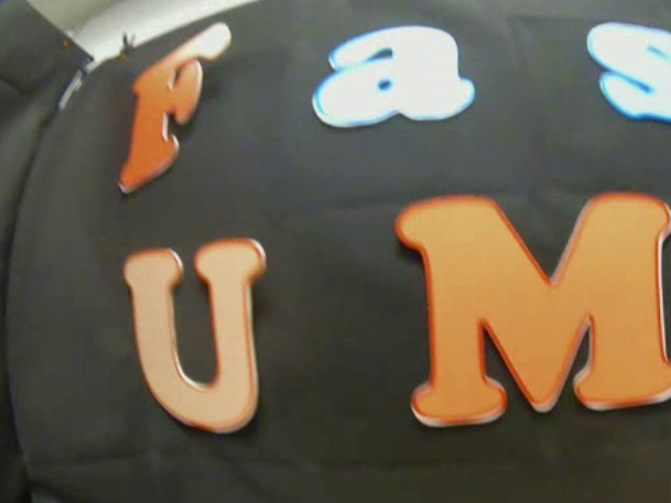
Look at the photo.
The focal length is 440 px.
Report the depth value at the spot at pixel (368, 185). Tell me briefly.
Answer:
Somewhere near 0.723 metres.
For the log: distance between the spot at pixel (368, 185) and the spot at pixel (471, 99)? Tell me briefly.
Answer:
Somewhere around 0.258 metres.
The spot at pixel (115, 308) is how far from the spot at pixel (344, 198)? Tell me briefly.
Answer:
I'd say 0.530 metres.
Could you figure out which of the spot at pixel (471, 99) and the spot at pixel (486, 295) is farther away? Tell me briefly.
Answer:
The spot at pixel (471, 99), I'd say.
